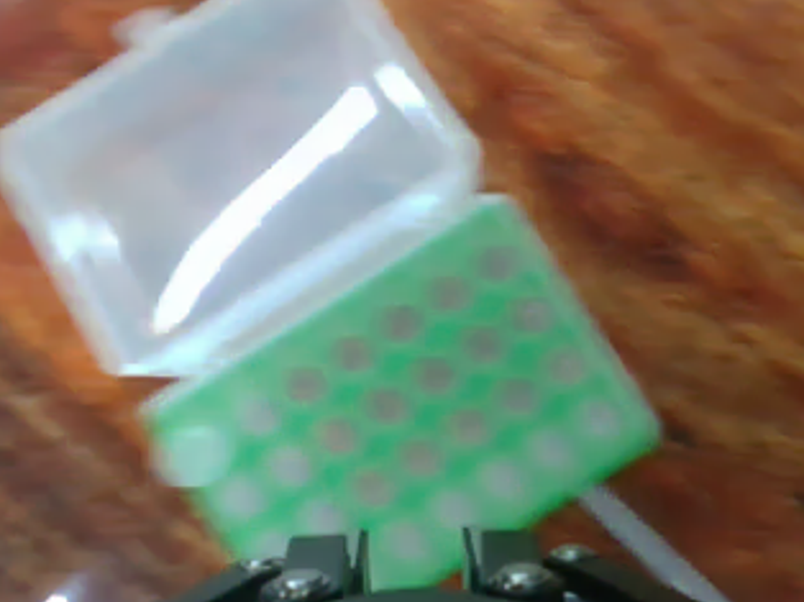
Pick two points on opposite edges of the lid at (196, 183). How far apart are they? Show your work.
True size ≈ 16.9 cm
Endpoints: (53, 276), (408, 47)
Size in the image = √((408 - 53)² + (276 - 47)²) = 422 px
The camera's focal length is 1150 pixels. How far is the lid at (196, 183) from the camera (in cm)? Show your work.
Distance from the camera = focal length · true size / size in the image = 1150 · 16.9 / 422 = 46.1 cm
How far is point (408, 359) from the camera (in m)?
0.331
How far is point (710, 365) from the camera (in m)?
0.466
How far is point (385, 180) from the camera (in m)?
0.464
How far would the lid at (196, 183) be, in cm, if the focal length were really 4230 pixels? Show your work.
Distance from the camera = focal length · true size / size in the image = 4230 · 16.9 / 422 = 169.4 cm
